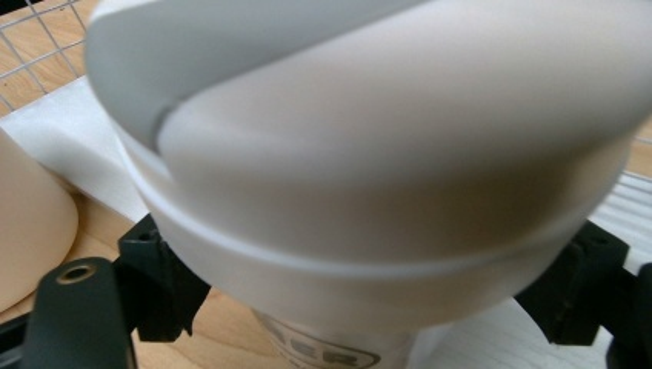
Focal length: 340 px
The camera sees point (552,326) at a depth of 75 mm.
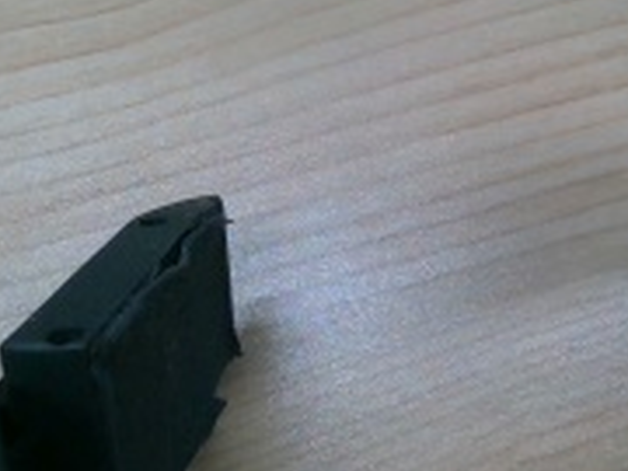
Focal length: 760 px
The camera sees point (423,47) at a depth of 129 mm.
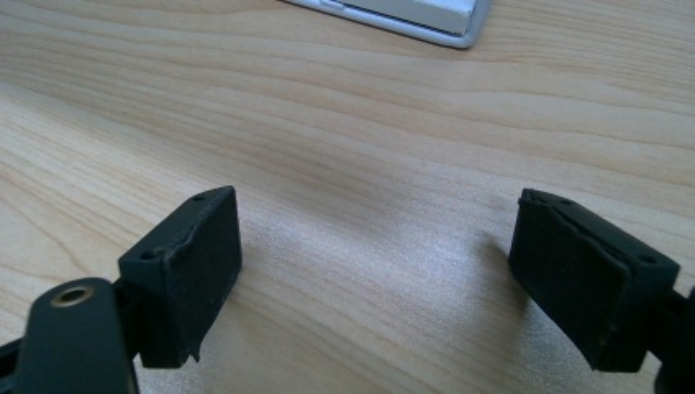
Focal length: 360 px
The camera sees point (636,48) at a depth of 145 mm.
